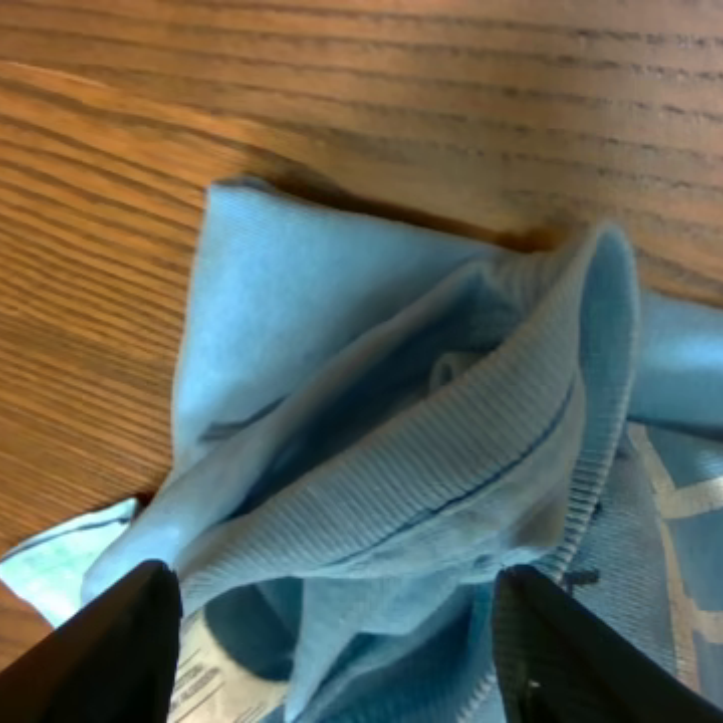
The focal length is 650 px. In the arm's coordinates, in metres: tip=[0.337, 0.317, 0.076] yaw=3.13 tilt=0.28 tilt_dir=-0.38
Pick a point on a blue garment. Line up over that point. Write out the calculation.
Blue garment: pixel (462, 410)
Spot straight below the gripper: (360, 530)
Error right in the picture ≈ 0.015 m
Error up in the picture ≈ 0.019 m
Picture right, in the arm's axes = (cos(yaw), sin(yaw)) = (cos(3.13), sin(3.13)) = (-1.000, 0.012)
Picture up, in the arm's axes = (-sin(yaw), cos(yaw)) = (-0.012, -1.000)
Move = error right · picture right + error up · picture up = 0.015 · (-1.000, 0.012) + 0.019 · (-0.012, -1.000) = (-0.015, -0.019) m
New position = tip + move = (0.337, 0.317) + (-0.015, -0.019) = (0.322, 0.298) m
Length of the move = √((-0.015)² + (-0.019)²) = 0.024 m
Lined up before moving (within 0.02 m)? 0.024 ≥ 0.02, so no
